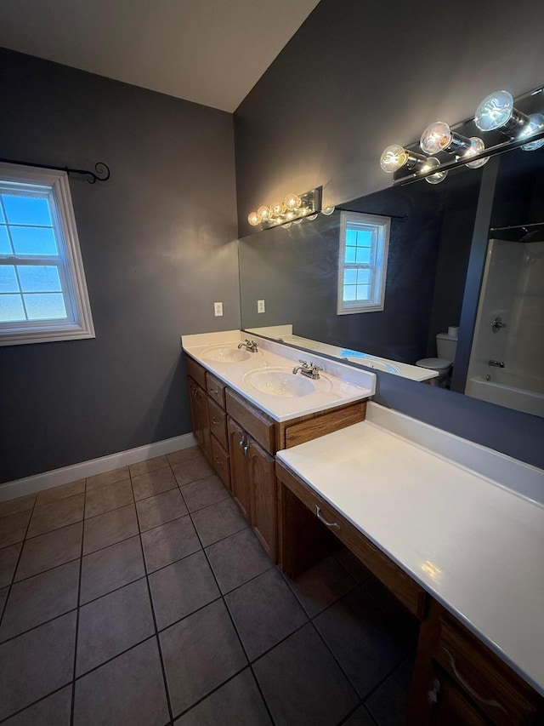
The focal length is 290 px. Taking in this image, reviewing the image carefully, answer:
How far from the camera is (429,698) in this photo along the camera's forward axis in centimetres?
69

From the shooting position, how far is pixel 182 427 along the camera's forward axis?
252cm

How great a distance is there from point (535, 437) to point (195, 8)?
7.32 ft

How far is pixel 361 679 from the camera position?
1.06 meters

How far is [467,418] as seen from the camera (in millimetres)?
1024

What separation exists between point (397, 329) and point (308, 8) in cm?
157

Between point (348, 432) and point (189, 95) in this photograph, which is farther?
point (189, 95)

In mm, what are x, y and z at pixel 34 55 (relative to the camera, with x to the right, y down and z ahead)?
(-1303, -1683, 1596)

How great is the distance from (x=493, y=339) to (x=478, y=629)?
0.79m

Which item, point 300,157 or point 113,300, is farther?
point 113,300

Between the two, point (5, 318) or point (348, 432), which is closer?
point (348, 432)

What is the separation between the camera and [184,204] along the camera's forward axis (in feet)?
7.04

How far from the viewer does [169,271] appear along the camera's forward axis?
218cm

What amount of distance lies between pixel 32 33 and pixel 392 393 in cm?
249

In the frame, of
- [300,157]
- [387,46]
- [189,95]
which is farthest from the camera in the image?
[189,95]

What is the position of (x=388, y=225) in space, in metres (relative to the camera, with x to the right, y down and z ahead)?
(0.49, -0.58, 1.24)

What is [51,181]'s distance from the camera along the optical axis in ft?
5.75

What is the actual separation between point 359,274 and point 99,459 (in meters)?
2.25

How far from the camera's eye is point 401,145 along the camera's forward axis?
1.10m

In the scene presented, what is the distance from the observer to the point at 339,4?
4.11 ft

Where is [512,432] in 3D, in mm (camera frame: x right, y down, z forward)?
(757, 219, 915)

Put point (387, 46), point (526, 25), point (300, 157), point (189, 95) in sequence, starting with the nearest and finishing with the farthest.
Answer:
point (526, 25)
point (387, 46)
point (300, 157)
point (189, 95)

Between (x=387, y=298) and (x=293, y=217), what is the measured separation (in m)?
0.81
